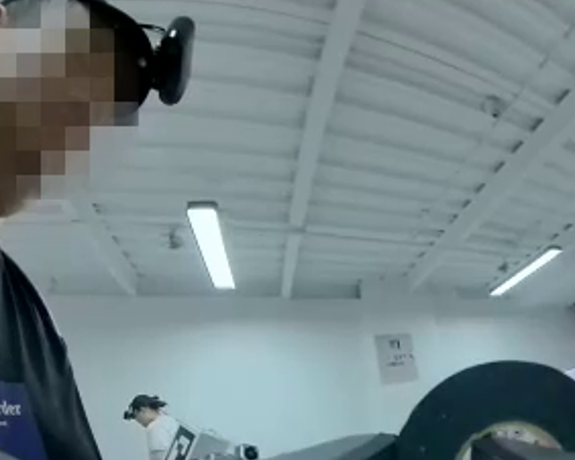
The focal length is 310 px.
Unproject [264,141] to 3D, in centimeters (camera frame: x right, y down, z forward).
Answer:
(-17.3, -59.4, 223.0)

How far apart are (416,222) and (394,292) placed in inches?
50.38

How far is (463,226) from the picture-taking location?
2565mm

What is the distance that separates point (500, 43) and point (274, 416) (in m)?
3.707

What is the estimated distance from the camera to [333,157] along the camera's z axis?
2272 mm

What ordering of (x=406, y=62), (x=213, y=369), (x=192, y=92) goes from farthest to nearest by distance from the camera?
(x=213, y=369)
(x=192, y=92)
(x=406, y=62)

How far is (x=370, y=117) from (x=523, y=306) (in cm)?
406.4

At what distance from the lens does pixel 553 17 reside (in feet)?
3.714

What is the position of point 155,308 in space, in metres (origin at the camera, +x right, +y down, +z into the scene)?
(-1.570, 0.843, 3.762)

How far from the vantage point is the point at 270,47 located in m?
1.685

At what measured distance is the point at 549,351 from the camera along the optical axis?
10.745 feet

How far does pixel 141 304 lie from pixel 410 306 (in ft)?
10.772

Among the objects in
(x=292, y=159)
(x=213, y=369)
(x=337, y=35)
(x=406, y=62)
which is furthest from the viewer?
(x=213, y=369)

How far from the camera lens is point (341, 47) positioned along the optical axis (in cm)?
139.8

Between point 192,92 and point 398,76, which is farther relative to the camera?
point 192,92

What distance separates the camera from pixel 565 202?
2.299 m

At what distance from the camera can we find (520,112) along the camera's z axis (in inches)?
66.08

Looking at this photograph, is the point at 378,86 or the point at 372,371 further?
the point at 372,371

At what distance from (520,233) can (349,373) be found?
2625 mm

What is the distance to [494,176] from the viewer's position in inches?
85.41

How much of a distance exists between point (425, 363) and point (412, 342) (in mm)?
300

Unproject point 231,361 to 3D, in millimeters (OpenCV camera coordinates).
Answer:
(-683, 1392, 3398)

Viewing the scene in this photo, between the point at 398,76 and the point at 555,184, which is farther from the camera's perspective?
the point at 555,184
